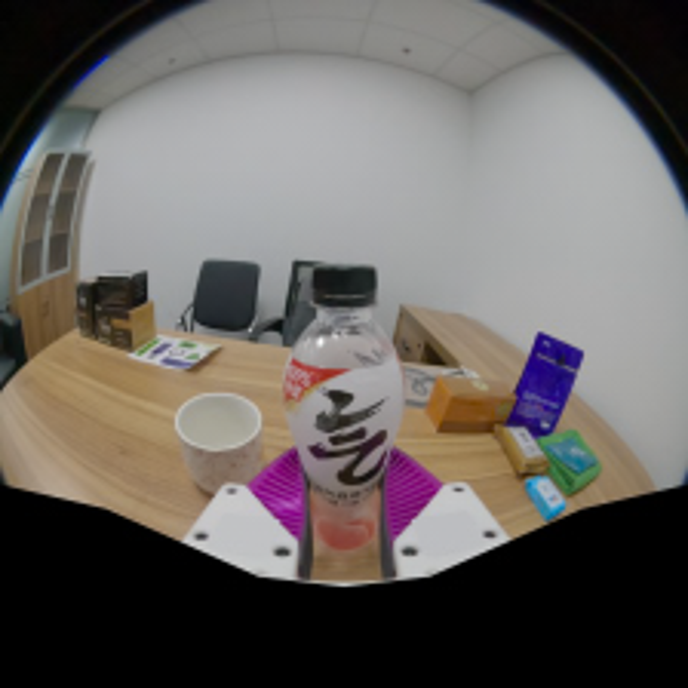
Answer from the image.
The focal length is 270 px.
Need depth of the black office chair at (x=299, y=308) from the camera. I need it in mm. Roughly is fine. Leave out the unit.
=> 1185
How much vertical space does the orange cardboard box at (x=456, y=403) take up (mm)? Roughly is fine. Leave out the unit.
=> 76
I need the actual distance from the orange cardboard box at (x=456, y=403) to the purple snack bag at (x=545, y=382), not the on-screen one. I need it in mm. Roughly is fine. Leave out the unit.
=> 211
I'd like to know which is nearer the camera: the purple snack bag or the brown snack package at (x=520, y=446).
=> brown snack package
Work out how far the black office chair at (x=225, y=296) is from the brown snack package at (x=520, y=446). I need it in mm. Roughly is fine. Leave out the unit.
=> 1456
